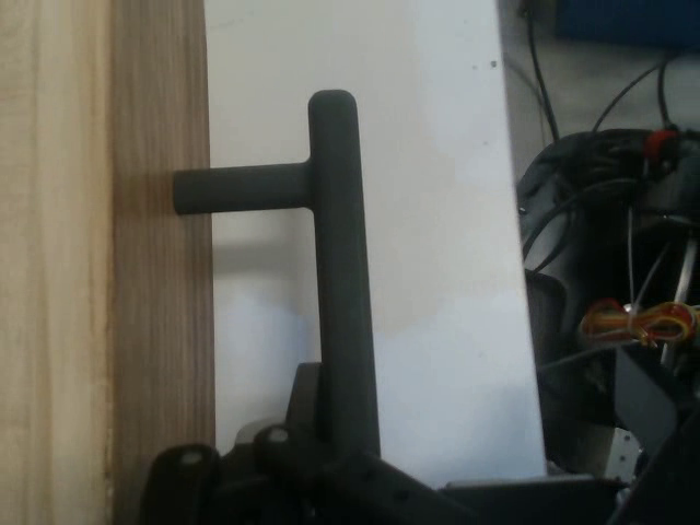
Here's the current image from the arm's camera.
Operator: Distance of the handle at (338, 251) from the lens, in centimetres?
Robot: It's about 16.4 cm away.
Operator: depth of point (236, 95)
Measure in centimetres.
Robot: Roughly 27.8 cm.
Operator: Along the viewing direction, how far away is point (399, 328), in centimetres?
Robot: It's roughly 26.1 cm from the lens.
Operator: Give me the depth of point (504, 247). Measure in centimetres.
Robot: That's 26.9 cm.
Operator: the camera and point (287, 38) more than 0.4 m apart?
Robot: no
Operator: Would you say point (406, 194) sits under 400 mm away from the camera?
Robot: yes
